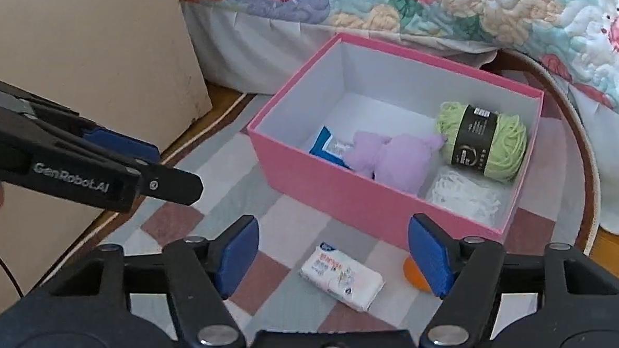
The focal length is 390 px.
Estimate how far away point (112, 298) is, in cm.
6.2
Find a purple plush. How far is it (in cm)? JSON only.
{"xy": [396, 163], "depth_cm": 43.4}
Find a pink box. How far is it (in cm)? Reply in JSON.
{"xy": [358, 85], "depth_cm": 57.6}
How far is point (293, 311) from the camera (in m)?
0.375
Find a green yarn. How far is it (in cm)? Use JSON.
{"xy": [506, 153], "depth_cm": 41.4}
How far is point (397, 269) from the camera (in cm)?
40.3
